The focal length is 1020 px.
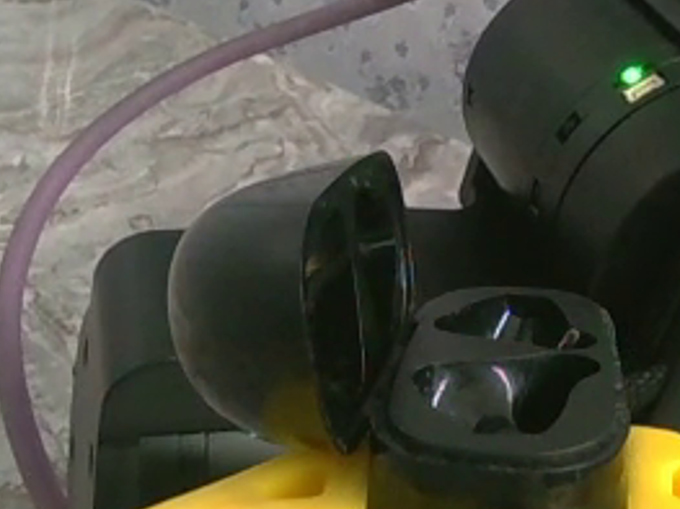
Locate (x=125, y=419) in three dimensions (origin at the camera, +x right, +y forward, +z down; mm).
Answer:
(-35, 178, 27)

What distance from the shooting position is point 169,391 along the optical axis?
178mm

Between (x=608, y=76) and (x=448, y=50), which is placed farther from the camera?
(x=448, y=50)

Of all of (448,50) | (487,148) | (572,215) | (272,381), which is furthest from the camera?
(448,50)

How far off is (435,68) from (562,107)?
630 mm

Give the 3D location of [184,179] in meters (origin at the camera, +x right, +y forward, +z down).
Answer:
(-0.089, 0.612, -0.045)

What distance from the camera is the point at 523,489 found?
2.86 inches

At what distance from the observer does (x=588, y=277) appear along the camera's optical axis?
16.6 centimetres

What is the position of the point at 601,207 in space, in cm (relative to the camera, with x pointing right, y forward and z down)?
(4.3, 16.3, -0.7)

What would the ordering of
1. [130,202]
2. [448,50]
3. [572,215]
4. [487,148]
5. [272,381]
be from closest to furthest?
[272,381], [572,215], [487,148], [130,202], [448,50]

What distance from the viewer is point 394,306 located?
99mm

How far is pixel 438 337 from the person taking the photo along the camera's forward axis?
9.3 centimetres

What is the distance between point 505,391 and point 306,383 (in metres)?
0.02

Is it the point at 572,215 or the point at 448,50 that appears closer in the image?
the point at 572,215

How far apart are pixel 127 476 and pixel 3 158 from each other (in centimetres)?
44.5

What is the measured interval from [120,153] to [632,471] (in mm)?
562

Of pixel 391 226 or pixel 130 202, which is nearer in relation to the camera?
pixel 391 226

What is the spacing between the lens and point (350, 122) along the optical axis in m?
0.71

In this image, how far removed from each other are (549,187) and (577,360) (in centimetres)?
9.3

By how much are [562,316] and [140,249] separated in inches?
4.51

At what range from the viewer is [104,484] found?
18.1 cm

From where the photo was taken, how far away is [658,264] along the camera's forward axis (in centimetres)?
16.4

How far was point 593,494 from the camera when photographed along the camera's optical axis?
0.242ft
